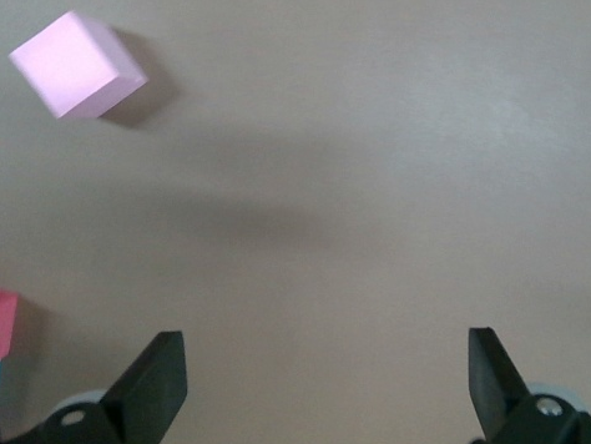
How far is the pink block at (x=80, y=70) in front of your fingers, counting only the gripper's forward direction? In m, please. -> 0.229
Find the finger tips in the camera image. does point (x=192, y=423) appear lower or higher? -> lower
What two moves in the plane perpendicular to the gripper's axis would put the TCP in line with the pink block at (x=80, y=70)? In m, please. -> 0.207 left and 0.104 up
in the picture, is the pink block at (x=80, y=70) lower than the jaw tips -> no
